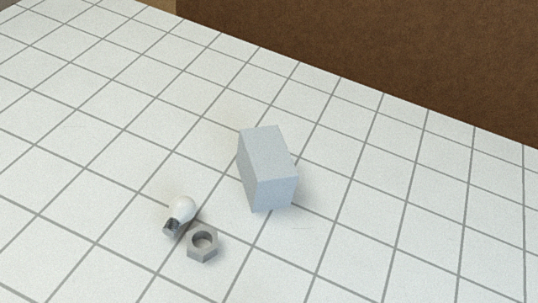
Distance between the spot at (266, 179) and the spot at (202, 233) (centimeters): 7.1
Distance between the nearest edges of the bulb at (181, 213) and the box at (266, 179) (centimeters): 4.9
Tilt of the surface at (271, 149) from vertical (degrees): 90
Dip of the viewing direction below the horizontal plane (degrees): 48
